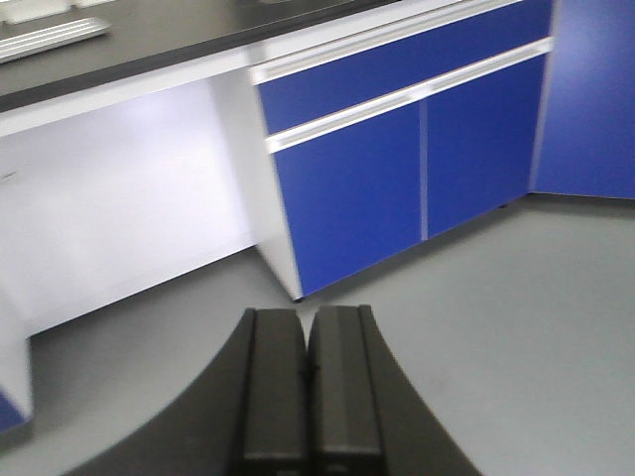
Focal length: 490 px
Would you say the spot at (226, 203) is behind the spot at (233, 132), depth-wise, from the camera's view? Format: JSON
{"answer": true}
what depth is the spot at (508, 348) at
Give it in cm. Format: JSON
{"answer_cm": 109.5}
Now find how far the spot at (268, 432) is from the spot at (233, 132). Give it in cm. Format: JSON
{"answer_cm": 109.5}
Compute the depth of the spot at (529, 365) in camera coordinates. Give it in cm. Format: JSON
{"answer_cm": 106.0}
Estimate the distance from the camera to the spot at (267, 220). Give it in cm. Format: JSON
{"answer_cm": 119.1}
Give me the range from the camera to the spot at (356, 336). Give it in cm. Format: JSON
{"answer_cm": 10.3}
